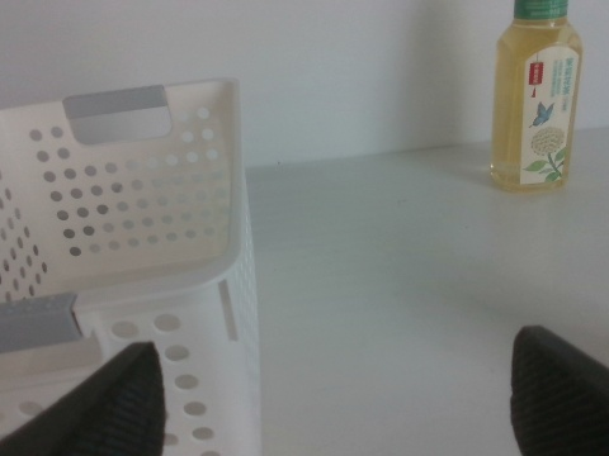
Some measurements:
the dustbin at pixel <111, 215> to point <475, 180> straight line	13.1 inches.
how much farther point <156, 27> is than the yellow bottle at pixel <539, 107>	4.1 inches.
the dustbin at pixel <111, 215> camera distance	18.2 inches.
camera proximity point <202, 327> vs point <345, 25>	Point <202, 327>.
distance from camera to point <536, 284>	15.6 inches.
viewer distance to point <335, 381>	13.4 inches.
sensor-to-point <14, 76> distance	22.8 inches.
